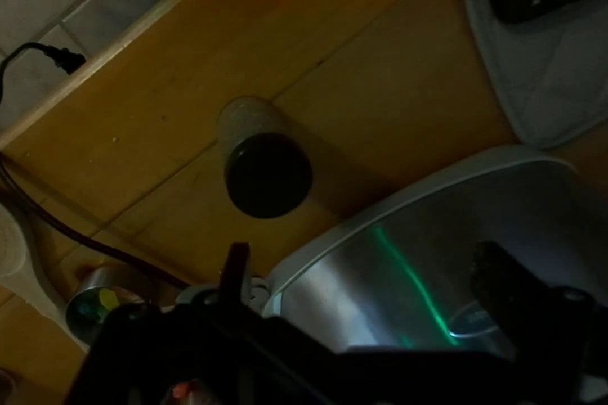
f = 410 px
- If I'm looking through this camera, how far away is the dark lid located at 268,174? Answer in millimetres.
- 208 millimetres.
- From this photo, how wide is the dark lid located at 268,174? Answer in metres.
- 0.04 metres.
